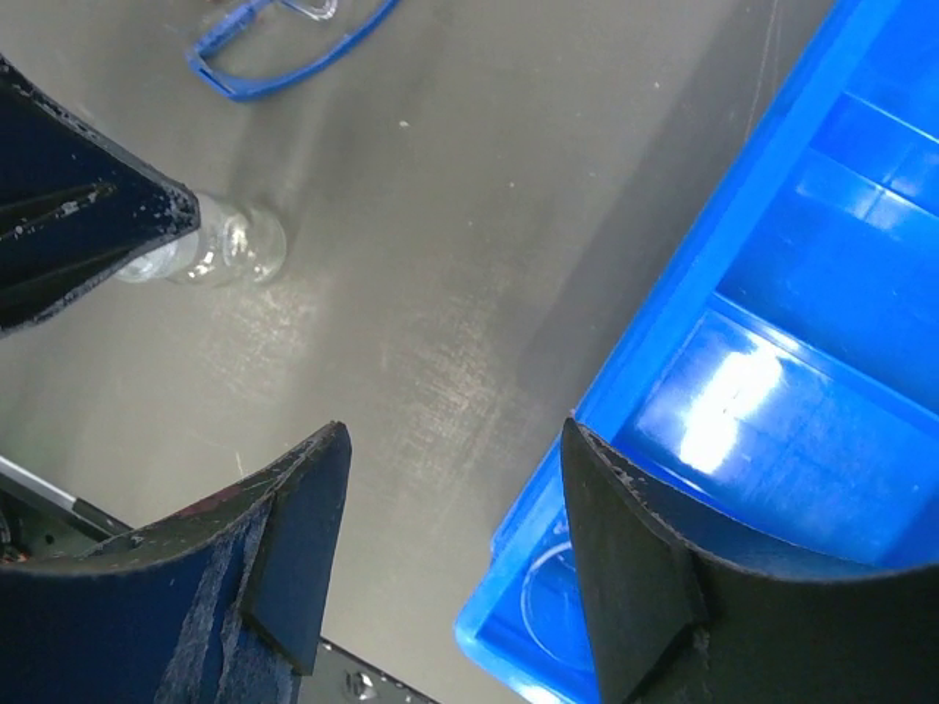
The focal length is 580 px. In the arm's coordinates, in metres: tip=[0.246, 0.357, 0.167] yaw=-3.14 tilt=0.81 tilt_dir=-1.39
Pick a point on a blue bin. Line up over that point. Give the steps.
Blue bin: pixel (771, 380)
Going straight down, the gripper lands at: (511, 372)
Error right in the image ~ 0.125 m
Error up in the image ~ 0.000 m
Image right, in the arm's axes = (cos(yaw), sin(yaw)) = (cos(-3.14), sin(-3.14)) = (-1.000, -0.002)
Image up, in the arm's axes = (-sin(yaw), cos(yaw)) = (0.002, -1.000)
Move = error right * image right + error up * image up = 0.125 * (-1.000, -0.002) + 0.000 * (0.002, -1.000) = (-0.125, 0.000) m
Goal = tip + move = (0.246, 0.357) + (-0.125, 0.000) = (0.121, 0.357) m
Length of the move = sqrt((-0.125)**2 + 0.000**2) = 0.125 m
Lined up before moving (within 0.02 m)? 0.125 >= 0.02, so no
